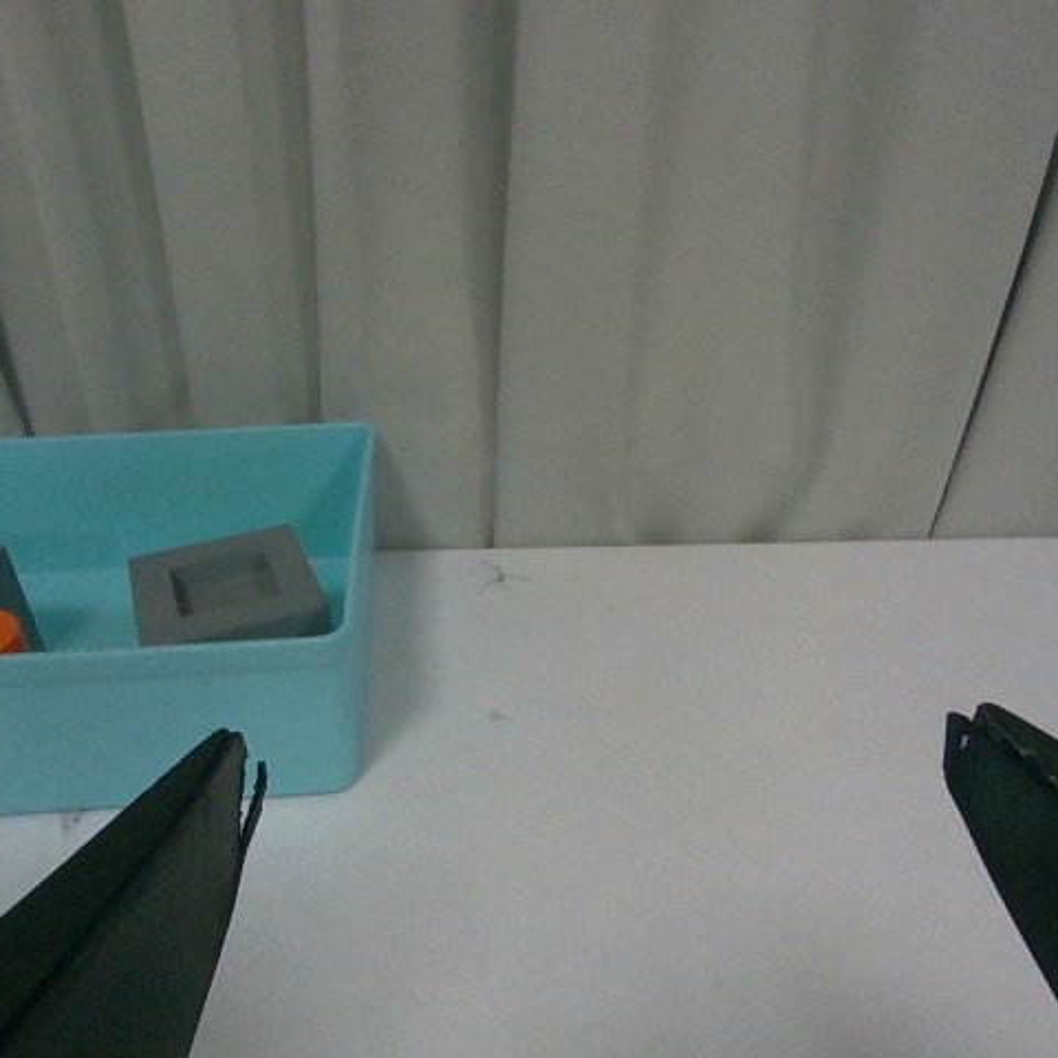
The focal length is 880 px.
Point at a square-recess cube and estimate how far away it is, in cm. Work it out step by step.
Position in the image: (245, 585)
Endpoints: (135, 604), (314, 577)
Size in pixels = sqrt((314 - 135)**2 + (604 - 577)**2) = 181 px
Real size ~ 8.9 cm
Depth = focal length * real size / size in pixels = 880 * 8.9 / 181 = 43.3 cm
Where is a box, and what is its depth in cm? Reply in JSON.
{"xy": [65, 728], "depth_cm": 39.4}
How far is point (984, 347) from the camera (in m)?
0.544
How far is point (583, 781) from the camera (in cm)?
44.4
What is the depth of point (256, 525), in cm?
60.0
